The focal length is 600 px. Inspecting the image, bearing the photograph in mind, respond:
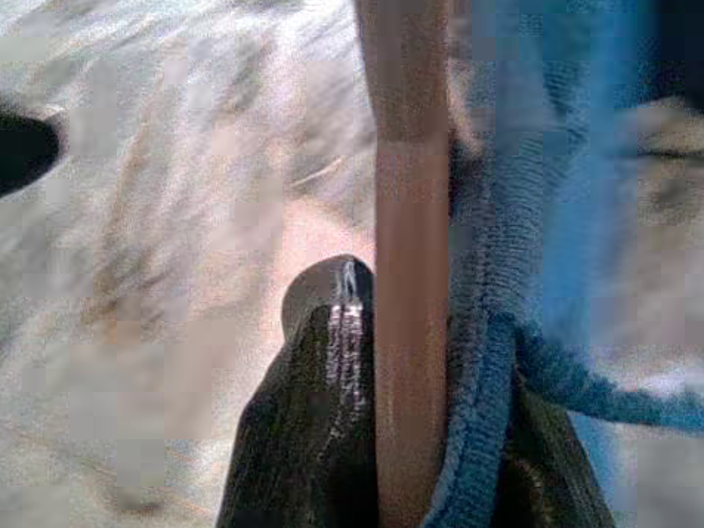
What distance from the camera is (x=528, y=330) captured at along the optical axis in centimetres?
6.3

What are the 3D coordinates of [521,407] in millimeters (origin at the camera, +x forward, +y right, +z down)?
(63, 18, 15)

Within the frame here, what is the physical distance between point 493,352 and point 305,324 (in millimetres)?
22

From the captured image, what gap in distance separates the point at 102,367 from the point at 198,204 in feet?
1.00

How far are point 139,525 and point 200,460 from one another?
10.8cm

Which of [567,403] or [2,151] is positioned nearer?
[567,403]

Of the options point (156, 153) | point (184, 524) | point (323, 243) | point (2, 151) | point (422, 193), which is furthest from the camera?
point (156, 153)

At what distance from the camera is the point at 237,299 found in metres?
0.90

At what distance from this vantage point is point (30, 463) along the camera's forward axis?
0.82m

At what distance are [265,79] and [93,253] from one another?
454mm

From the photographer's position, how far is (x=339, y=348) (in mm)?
65

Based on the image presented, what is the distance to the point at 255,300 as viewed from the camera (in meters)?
0.89

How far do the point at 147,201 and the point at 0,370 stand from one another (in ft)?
1.14

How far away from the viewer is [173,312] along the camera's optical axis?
0.91 m

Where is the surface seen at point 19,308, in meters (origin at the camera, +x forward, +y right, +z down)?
(0.961, -0.536, 0.072)

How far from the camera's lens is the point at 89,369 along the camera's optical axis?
0.88 meters

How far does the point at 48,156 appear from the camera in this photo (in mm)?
142

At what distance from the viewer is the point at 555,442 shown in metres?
0.06

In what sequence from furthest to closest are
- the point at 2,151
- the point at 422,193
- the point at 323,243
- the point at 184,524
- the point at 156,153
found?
1. the point at 156,153
2. the point at 323,243
3. the point at 184,524
4. the point at 2,151
5. the point at 422,193

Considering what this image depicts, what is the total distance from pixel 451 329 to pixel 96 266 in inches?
39.70

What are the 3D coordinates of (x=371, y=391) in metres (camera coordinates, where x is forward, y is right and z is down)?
(0.063, 0.002, 0.013)

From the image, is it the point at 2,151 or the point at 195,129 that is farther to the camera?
the point at 195,129

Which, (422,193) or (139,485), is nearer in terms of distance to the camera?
(422,193)
